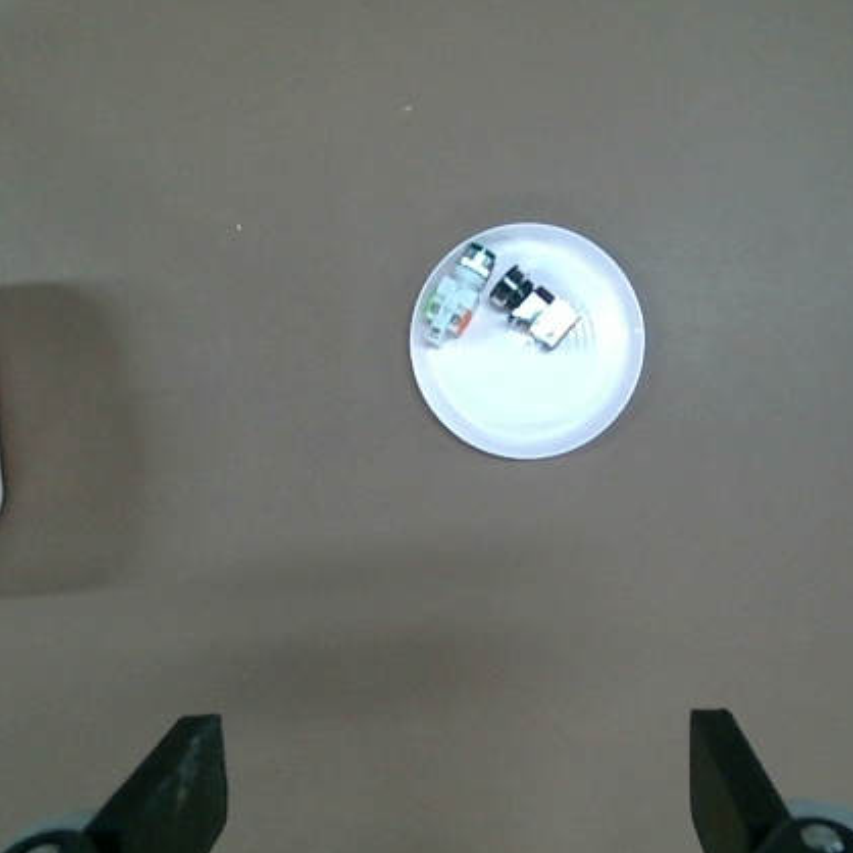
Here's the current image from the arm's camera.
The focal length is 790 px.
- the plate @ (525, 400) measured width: 18.4cm
